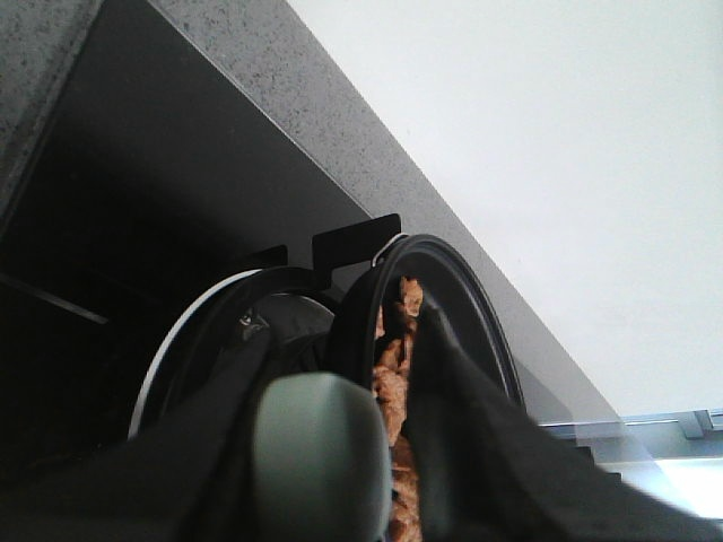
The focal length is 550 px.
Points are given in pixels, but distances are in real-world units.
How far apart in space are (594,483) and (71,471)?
6.4 cm

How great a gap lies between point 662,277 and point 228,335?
1.893ft

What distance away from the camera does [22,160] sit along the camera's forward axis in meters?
0.188

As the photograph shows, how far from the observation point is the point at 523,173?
49.5 centimetres

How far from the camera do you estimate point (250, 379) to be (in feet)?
0.313

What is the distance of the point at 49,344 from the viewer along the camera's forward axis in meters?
0.179

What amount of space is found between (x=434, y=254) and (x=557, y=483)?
7.43 inches

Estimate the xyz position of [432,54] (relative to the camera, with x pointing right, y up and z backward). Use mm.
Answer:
(49, 134, -390)

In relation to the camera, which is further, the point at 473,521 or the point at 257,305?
the point at 257,305

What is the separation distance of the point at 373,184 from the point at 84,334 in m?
0.254

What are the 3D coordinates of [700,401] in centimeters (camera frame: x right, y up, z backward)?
(62.4, -28.7, -102.9)

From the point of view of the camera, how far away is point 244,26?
0.319 m

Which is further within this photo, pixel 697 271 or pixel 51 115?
pixel 697 271

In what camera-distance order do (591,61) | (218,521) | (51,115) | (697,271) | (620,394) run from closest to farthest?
1. (218,521)
2. (51,115)
3. (591,61)
4. (697,271)
5. (620,394)

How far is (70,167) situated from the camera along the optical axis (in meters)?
0.201

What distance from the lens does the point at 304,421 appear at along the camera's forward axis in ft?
0.305

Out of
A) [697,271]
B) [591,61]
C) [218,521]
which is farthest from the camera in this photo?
[697,271]

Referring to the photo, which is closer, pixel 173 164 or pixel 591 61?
pixel 173 164

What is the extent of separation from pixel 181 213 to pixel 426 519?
177 millimetres

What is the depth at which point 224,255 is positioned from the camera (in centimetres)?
25.9

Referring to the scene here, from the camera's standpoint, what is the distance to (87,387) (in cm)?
18.6

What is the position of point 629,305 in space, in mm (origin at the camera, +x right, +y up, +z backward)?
(340, -76, -709)

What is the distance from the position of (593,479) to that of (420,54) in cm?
35.9
